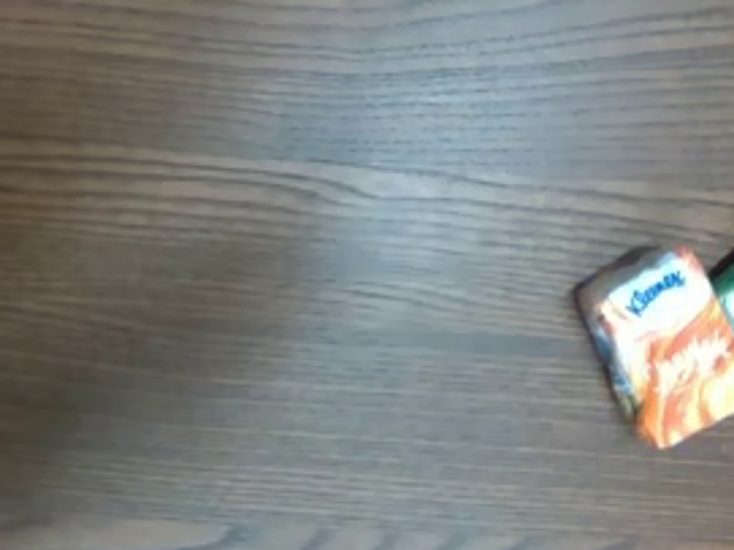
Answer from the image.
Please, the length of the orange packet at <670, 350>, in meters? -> 0.078 m
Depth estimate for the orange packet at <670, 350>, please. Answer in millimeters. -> 375 mm
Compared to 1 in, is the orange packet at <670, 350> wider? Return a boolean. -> true
